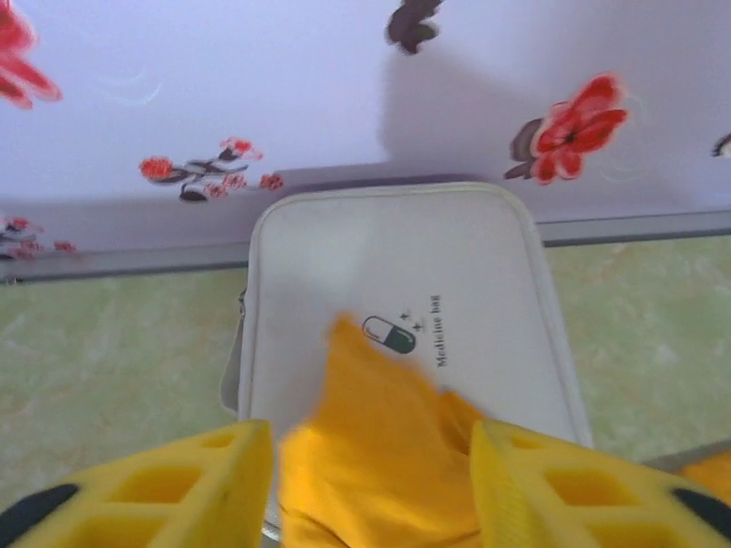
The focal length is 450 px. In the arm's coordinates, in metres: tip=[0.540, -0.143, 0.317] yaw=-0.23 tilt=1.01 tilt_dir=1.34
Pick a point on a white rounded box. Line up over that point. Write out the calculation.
White rounded box: at (457, 264)
Spot straight below the gripper: (370, 480)
Error right in the image: about 0.063 m
Error up in the image: about 0.150 m
Image right, in the arm's axes = (cos(yaw), sin(yaw)) = (cos(-0.23), sin(-0.23)) = (0.974, -0.228)
Image up, in the arm's axes = (-sin(yaw), cos(yaw)) = (0.228, 0.974)
Move = error right * image right + error up * image up = 0.063 * (0.974, -0.228) + 0.150 * (0.228, 0.974) = (0.096, 0.132) m
Goal = tip + move = (0.540, -0.143) + (0.096, 0.132) = (0.636, -0.011) m
Length of the move = sqrt(0.096^2 + 0.132^2) = 0.163 m
Lined up before the move (within 0.02 m)? 0.163 >= 0.02, so no
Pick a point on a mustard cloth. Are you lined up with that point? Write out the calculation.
Mustard cloth: at (377, 388)
Spot straight below the gripper: (370, 480)
Error right in the image: about 0.004 m
Error up in the image: about 0.053 m
Image right, in the arm's axes = (cos(yaw), sin(yaw)) = (cos(-0.23), sin(-0.23)) = (0.974, -0.228)
Image up, in the arm's axes = (-sin(yaw), cos(yaw)) = (0.228, 0.974)
Move = error right * image right + error up * image up = 0.004 * (0.974, -0.228) + 0.053 * (0.228, 0.974) = (0.016, 0.051) m
Goal = tip + move = (0.540, -0.143) + (0.016, 0.051) = (0.556, -0.092) m
Length of the move = sqrt(0.016^2 + 0.051^2) = 0.053 m
Lined up (within 0.02 m)? 0.053 >= 0.02, so no
